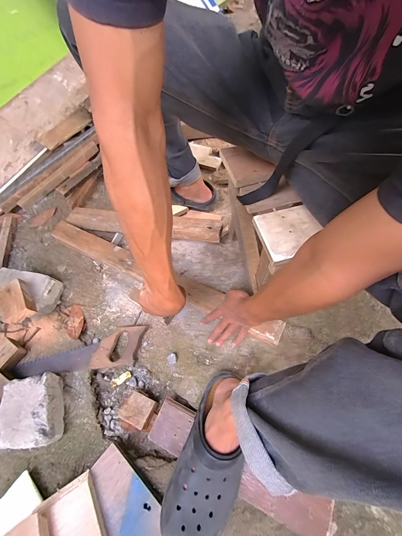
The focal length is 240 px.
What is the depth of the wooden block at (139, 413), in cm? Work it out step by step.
Endpoints: (145, 395), (128, 425)
Physical span ≈ 7.8 cm
Span in pixels = √((145 - 128)² + (425 - 395)²) = 34 px
Depth = focal length · physical span / span in pixels = 240 · 7.8 / 34 = 55.1 cm
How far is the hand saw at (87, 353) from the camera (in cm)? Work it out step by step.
Endpoints: (12, 366), (137, 351)
Physical span ≈ 31.3 cm
Span in pixels = √((137 - 12)² + (366 - 351)²) = 126 px
Depth = focal length · physical span / span in pixels = 240 · 31.3 / 126 = 59.6 cm
